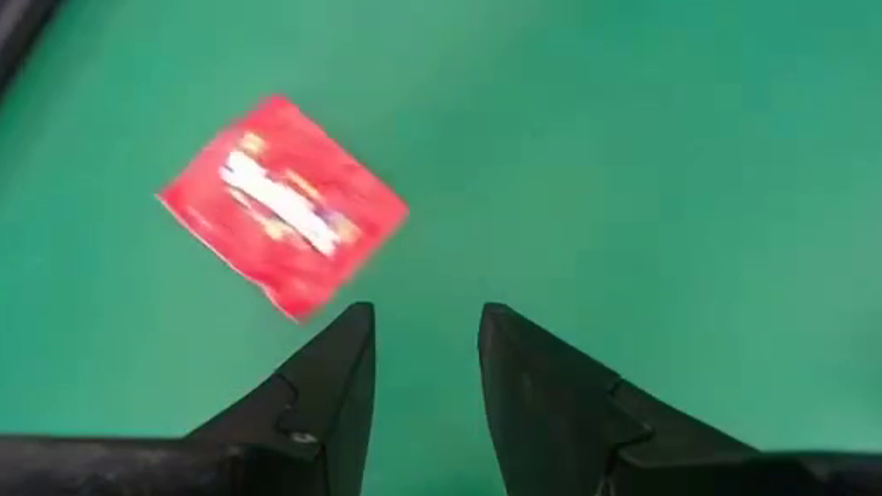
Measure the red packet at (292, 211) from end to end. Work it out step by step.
True size ~ 8.7 cm
Opposite edges: (213, 141), (357, 269)
Apparent size = sqrt((357 - 213)**2 + (269 - 141)**2) = 193 px
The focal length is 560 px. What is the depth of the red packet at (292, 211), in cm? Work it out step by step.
Depth = focal length * true size / apparent size = 560 * 8.7 / 193 = 25.2 cm
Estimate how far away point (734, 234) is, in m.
0.260
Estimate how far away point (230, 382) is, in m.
0.241
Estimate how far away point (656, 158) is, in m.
0.263
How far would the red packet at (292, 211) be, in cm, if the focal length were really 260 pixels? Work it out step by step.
Depth = focal length * true size / apparent size = 260 * 8.7 / 193 = 11.7 cm
